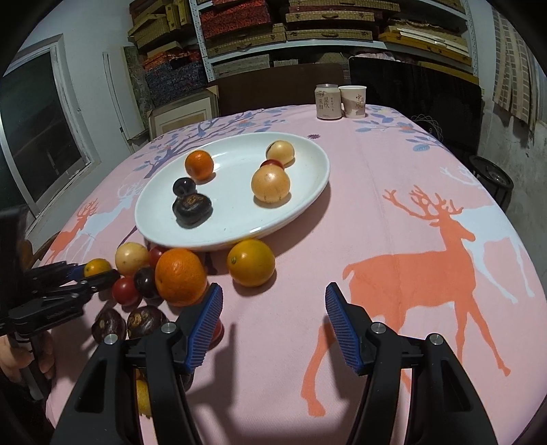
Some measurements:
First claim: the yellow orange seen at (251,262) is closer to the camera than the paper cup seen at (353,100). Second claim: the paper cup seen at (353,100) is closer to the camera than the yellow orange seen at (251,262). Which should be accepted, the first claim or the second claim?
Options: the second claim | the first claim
the first claim
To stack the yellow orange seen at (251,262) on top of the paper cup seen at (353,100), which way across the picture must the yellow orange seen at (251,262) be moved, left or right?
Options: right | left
right
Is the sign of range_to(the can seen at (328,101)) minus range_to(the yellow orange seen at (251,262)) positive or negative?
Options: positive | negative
positive
